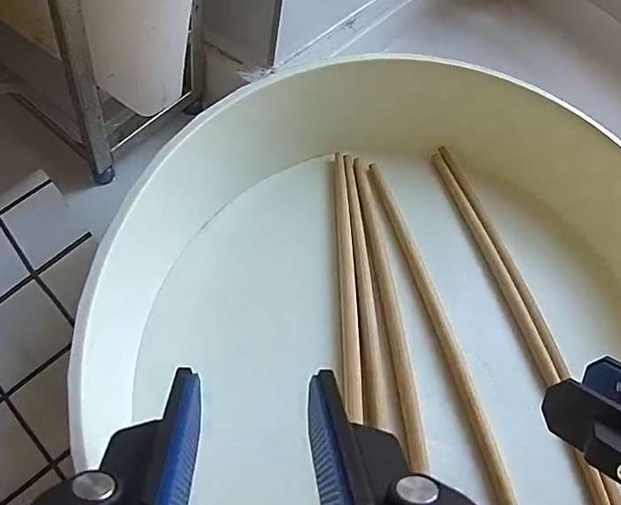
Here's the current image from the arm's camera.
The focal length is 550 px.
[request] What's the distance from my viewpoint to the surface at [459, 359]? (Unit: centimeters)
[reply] 22.6 cm
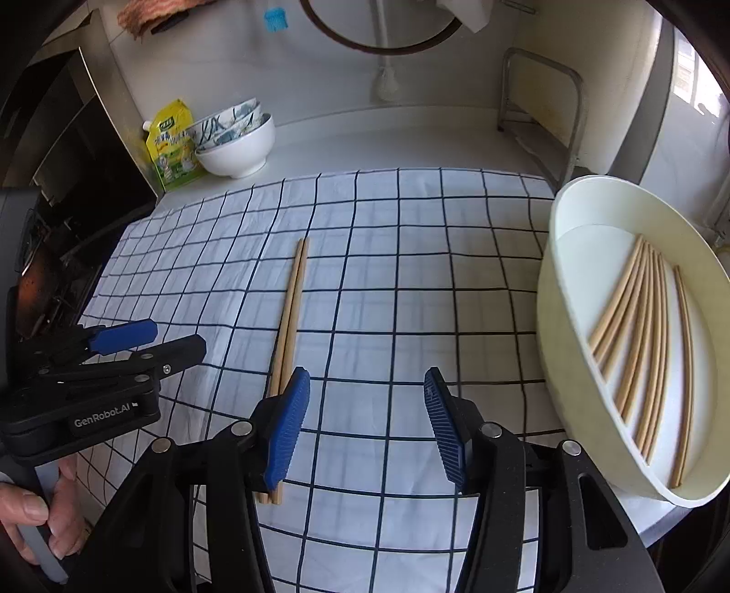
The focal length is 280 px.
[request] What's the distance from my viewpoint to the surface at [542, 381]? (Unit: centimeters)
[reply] 16.8 cm
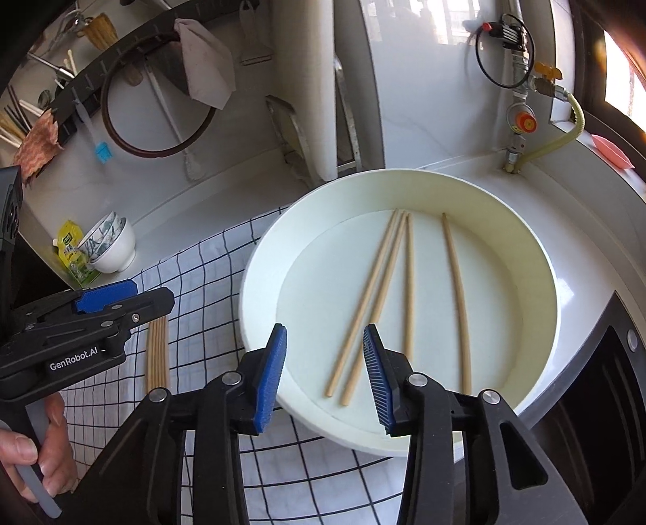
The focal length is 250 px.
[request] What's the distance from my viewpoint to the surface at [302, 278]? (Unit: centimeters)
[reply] 27.3 cm
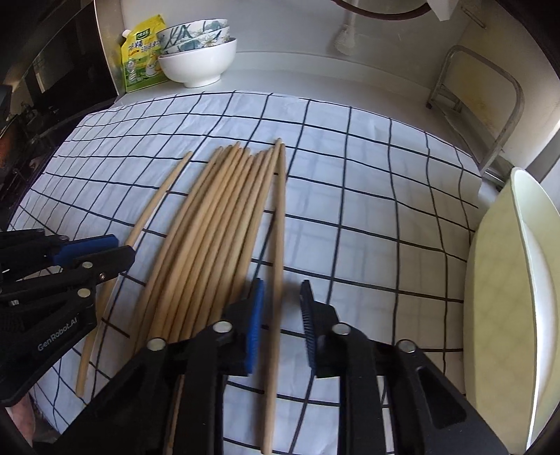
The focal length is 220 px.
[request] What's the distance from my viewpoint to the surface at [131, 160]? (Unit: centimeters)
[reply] 18.1 cm
